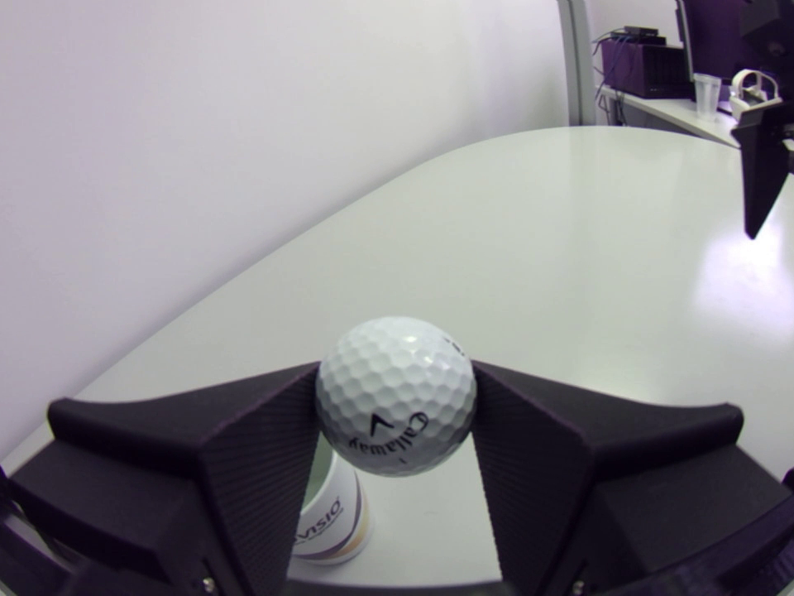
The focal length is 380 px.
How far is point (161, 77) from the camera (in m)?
0.369
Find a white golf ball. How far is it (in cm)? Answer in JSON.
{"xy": [396, 379], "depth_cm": 10.0}
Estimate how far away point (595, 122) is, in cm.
78.5
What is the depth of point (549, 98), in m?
1.130
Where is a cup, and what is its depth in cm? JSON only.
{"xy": [333, 531], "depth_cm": 15.4}
